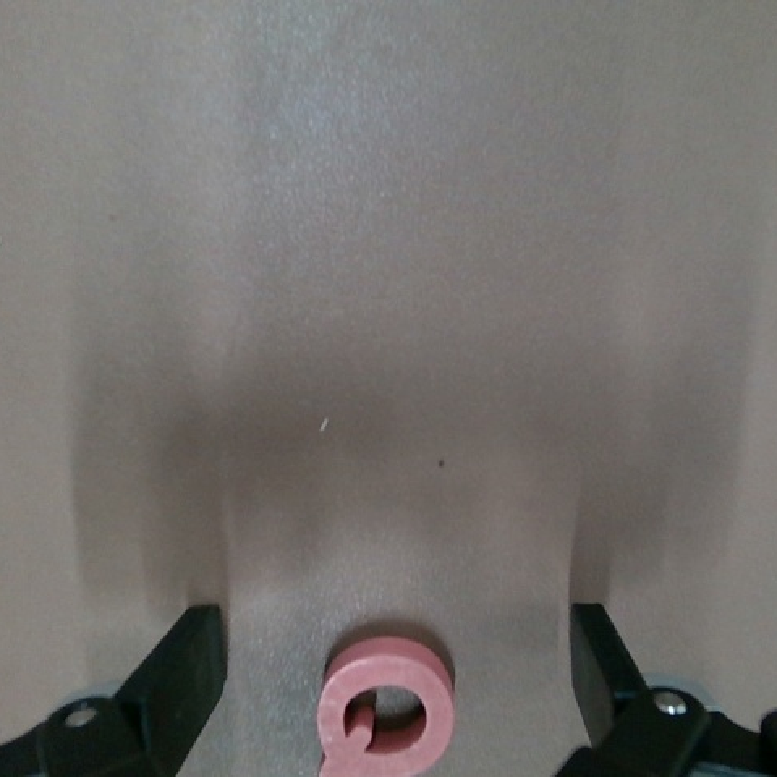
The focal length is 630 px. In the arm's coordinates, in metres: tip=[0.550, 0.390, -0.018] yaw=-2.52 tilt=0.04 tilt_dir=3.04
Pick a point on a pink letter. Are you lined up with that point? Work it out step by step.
Pink letter: at (358, 751)
Going straight down, the gripper lands at: (398, 619)
Offset right in the image ≈ -0.010 m
Offset up in the image ≈ -0.020 m
Image right, in the arm's axes = (cos(yaw), sin(yaw)) = (cos(-2.52), sin(-2.52)) = (-0.813, -0.582)
Image up, in the arm's axes = (-sin(yaw), cos(yaw)) = (0.582, -0.813)
Move = offset right × image right + offset up × image up = -0.010 × (-0.813, -0.582) + (-0.020) × (0.582, -0.813) = (-0.004, 0.022) m
New position = tip + move = (0.550, 0.390) + (-0.004, 0.022) = (0.546, 0.412) m
Length of the move = √((-0.004)² + 0.022²) = 0.022 m
Lined up (within 0.02 m)? 0.022 ≥ 0.02, so no
